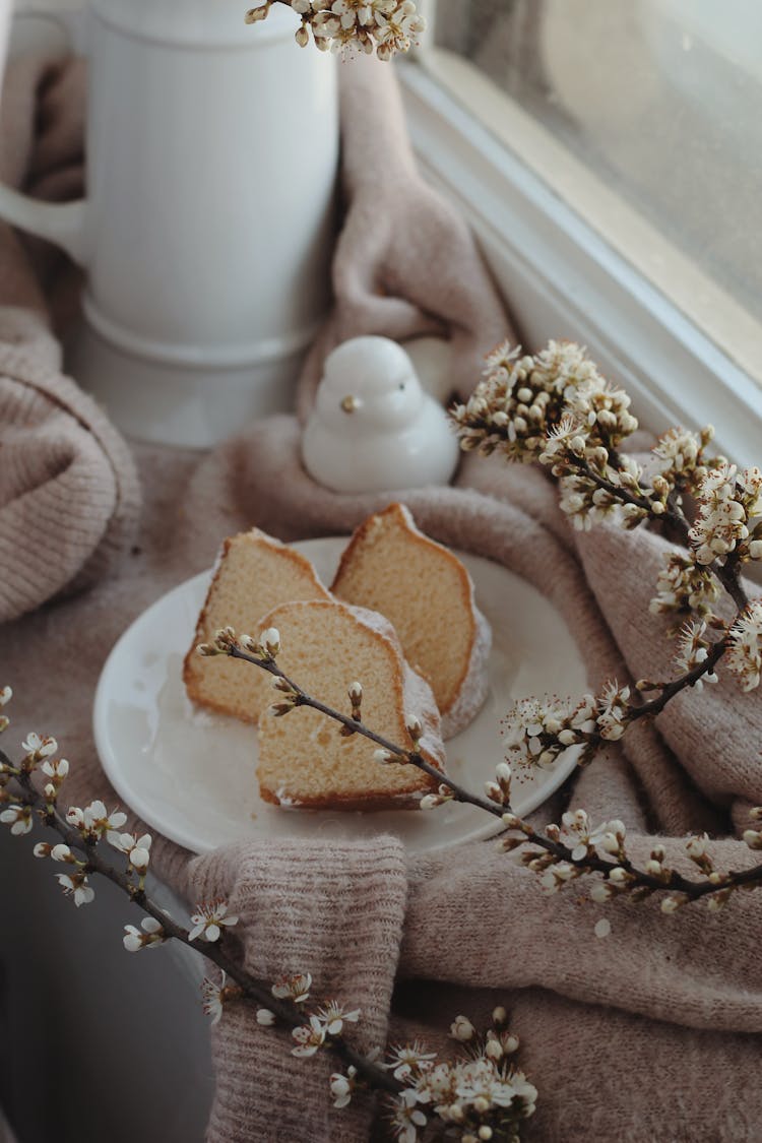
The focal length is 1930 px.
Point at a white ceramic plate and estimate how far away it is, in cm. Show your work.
Pixel: (224, 751)
Opposite edges: (98, 748), (584, 689)
Apparent size = √((584 − 98)² + (748 − 689)²) = 490 px
Real size ≈ 19.7 cm
Distance from the camera = focal length × real size ÷ apparent size = 1930 × 19.7 ÷ 490 = 77.6 cm
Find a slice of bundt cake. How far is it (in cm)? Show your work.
Pixel: (421, 609)
Opposite edges: (368, 519), (478, 709)
Apparent size = √((478 − 368)² + (709 − 519)²) = 220 px
Real size ≈ 9.0 cm
Distance from the camera = focal length × real size ÷ apparent size = 1930 × 9.0 ÷ 220 = 79.0 cm
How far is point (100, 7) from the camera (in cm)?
87.4
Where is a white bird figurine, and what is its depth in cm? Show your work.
Pixel: (376, 423)
Opposite edges: (333, 350), (413, 487)
Apparent size = √((413 − 333)² + (487 − 350)²) = 159 px
Real size ≈ 7.0 cm
Distance from the camera = focal length × real size ÷ apparent size = 1930 × 7.0 ÷ 159 = 85.0 cm
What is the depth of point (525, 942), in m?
0.653
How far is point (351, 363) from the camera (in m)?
0.844
